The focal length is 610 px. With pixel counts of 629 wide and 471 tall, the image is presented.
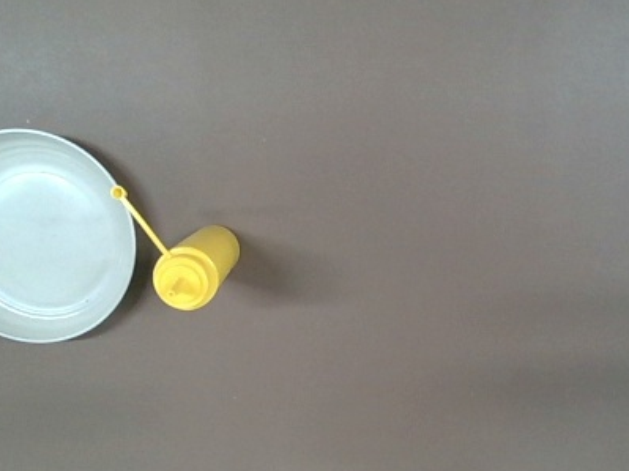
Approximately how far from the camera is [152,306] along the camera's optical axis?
60.1 centimetres

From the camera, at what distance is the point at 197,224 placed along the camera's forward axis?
0.586 m

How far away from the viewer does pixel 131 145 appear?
1.907 feet

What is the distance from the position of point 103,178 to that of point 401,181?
0.274 meters

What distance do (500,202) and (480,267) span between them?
64mm

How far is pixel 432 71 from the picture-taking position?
557 mm

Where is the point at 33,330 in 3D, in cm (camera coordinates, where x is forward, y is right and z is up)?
(59.6, -27.0, -9.2)

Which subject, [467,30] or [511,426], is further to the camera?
[511,426]

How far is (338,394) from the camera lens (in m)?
0.603

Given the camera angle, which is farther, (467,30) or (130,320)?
(130,320)

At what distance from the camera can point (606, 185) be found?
0.561m

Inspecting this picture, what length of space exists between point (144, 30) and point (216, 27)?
65 mm

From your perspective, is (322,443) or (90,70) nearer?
(90,70)

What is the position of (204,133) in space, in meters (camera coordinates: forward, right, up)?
(0.575, -0.101, 0.093)

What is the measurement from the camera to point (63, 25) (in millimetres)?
570

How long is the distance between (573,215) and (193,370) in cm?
39.9

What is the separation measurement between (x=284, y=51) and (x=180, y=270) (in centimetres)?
23.6

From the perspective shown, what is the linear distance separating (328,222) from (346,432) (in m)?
0.215

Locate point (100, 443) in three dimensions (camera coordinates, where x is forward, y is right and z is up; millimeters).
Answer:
(625, -221, -215)

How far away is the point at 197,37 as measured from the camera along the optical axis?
1.853 ft

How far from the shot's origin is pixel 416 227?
0.575 metres
